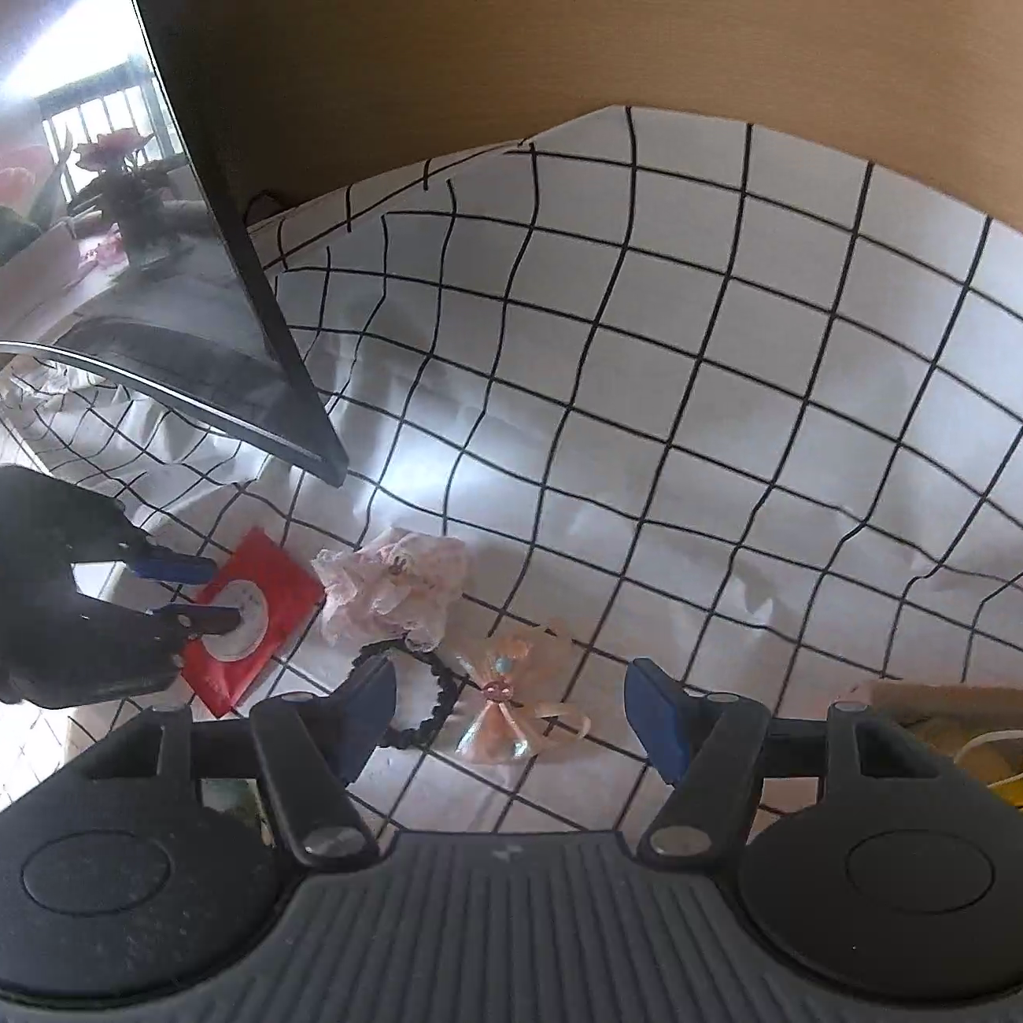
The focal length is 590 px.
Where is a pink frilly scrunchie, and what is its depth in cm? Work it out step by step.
Position in the image: (393, 588)
Edges: (321, 581), (461, 594)
Apparent size = √((461 - 321)² + (594 - 581)²) = 141 px
True size ≈ 6.9 cm
Depth = focal length × true size / apparent size = 590 × 6.9 / 141 = 28.9 cm
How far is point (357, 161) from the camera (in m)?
0.267
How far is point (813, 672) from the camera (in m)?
0.245
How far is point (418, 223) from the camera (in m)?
0.280
